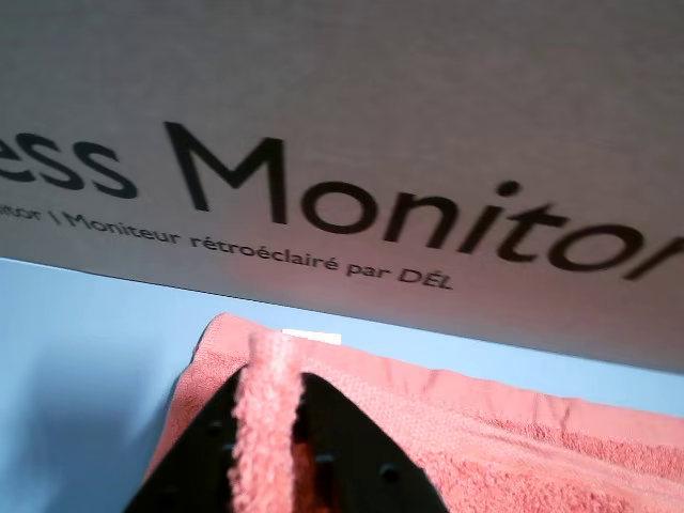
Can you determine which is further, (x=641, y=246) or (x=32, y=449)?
(x=32, y=449)

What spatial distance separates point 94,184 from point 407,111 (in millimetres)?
113

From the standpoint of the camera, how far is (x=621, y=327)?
161mm

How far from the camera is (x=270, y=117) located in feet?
0.329

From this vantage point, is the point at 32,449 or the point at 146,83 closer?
the point at 146,83

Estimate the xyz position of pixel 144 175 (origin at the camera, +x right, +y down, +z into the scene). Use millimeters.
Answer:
(-58, -36, 128)

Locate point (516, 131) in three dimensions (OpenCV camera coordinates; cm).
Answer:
(5.1, -3.7, 9.2)

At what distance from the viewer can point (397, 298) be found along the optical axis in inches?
6.75

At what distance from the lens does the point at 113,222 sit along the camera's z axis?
157mm

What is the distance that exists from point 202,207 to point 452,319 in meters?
0.125

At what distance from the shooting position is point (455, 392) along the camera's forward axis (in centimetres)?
17.9

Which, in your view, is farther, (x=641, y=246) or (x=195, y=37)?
(x=641, y=246)

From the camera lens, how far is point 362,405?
0.172 m

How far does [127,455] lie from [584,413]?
21.0cm

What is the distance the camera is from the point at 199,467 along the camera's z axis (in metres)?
0.080

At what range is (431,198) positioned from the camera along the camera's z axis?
0.377ft

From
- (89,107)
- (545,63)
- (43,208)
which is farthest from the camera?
(43,208)

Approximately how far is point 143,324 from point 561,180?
0.607ft

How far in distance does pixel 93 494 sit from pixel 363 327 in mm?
139

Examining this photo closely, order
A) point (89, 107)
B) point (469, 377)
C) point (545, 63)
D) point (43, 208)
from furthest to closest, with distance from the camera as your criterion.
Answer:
point (469, 377)
point (43, 208)
point (89, 107)
point (545, 63)

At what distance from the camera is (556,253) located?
0.128 metres

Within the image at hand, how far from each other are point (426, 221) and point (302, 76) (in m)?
0.061

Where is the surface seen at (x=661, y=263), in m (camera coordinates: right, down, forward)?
(0.116, -0.006, 0.123)
